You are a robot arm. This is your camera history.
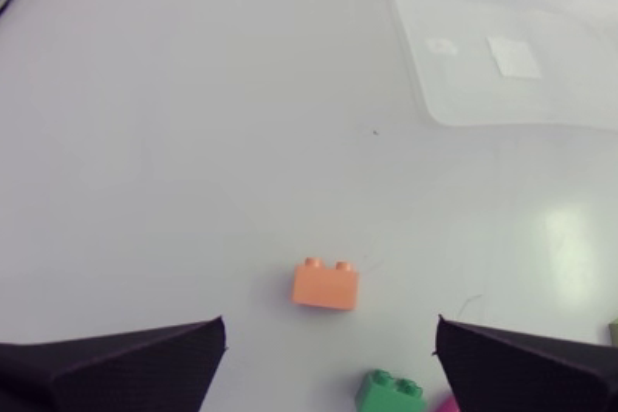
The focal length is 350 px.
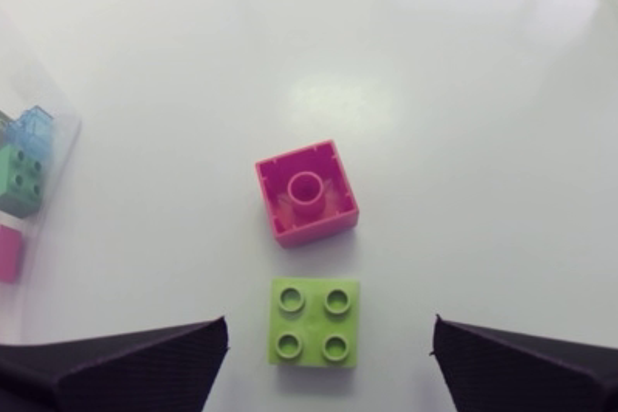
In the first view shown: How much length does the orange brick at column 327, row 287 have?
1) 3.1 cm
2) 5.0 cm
1)
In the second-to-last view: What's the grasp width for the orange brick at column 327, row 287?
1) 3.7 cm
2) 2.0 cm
2)
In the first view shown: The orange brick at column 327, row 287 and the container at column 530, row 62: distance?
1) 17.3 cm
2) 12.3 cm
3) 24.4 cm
3)
